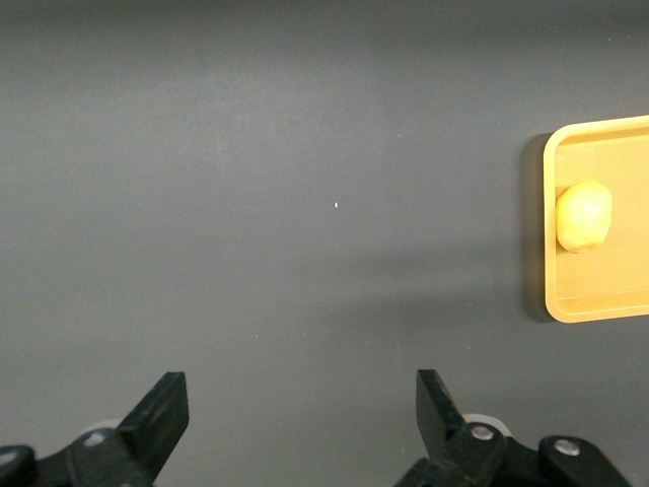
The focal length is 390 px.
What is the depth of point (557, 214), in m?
0.509
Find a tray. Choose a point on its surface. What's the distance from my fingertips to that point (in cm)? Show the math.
Where the fingertips would meet: pixel (303, 396), depth ≈ 16.4 cm
Tray: pixel (600, 283), depth ≈ 55.5 cm
Ahead = object depth - fingertip depth = 55.5 - 16.4 = 39.1 cm
Right of the fingertips ≈ 40.0 cm
Down from the fingertips ≈ -1.1 cm
Total distance = sqrt(ahead^2 + right^2 + down^2) = sqrt(39.1^2 + 40.0^2 + (-1.1)^2) = 55.9 cm
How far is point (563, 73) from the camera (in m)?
0.506
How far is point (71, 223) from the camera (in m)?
0.538
